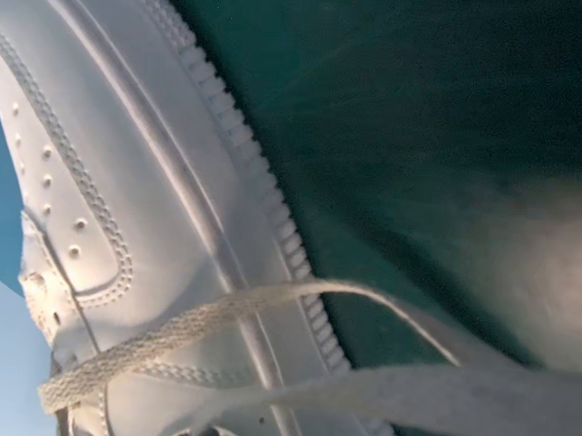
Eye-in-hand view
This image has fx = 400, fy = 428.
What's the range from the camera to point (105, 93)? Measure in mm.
96

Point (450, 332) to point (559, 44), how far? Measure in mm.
58

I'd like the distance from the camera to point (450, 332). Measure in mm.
98

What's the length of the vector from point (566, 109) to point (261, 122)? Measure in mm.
66

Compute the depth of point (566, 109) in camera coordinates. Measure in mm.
61

